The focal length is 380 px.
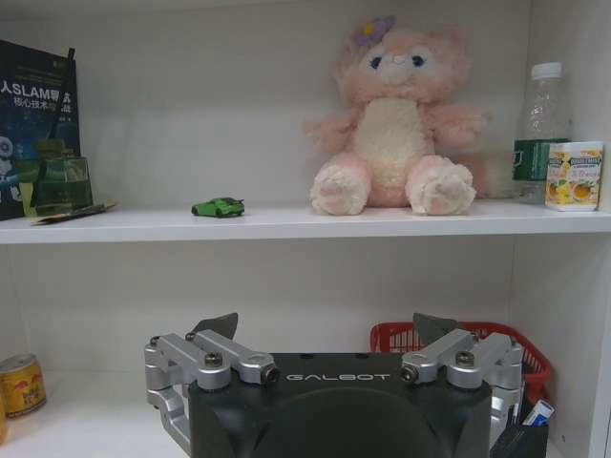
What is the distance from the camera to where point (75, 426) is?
0.616 metres

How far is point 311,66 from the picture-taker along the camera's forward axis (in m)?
0.620

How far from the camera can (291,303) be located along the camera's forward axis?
2.328 ft

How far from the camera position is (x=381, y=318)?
0.701 metres

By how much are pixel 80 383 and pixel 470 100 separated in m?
0.887

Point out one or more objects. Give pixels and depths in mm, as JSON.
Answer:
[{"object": "shelf", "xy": [287, 224], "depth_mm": 435}, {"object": "fluffy pink plush", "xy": [396, 125], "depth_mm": 506}]

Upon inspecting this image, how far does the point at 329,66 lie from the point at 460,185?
1.069 feet

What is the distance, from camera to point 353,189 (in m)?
0.452

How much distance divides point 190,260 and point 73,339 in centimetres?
31.5

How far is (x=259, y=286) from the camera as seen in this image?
708 millimetres

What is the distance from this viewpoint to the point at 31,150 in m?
0.589

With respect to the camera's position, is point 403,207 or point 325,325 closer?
point 403,207

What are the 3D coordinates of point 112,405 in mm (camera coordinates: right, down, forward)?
(-346, 305, 663)

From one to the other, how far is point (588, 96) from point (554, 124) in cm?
4.4

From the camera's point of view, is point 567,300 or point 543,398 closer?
point 567,300

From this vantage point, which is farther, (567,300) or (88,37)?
(88,37)

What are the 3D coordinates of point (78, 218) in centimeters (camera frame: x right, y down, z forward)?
(-32.9, -2.3, 53.8)

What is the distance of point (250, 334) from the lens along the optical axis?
28.73 inches
